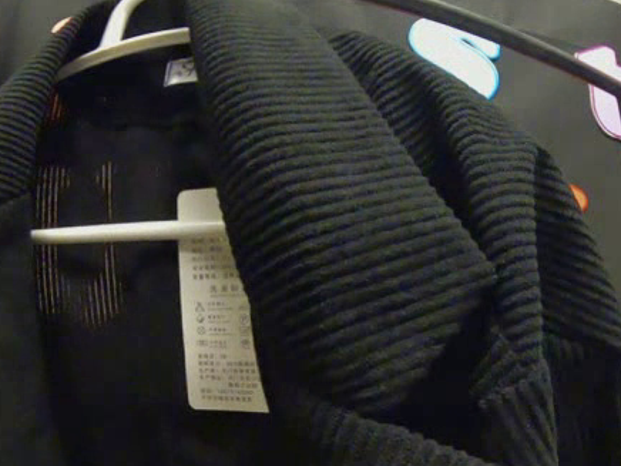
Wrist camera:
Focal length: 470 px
The distance between the lens and the jacket at (378, 337) is 9.4cm.
Of point (598, 171) and point (53, 193), the one sitting further away is point (598, 171).
A string stretched from the jacket at (378, 337) to point (83, 327) would measure 15.6cm.
Relative to the camera, point (83, 327) sits at a depth of 18.9cm.
From where the picture was taken, point (398, 69) is about 14.1cm away.
In this image, the depth of point (616, 157) is roughly 80.3cm.
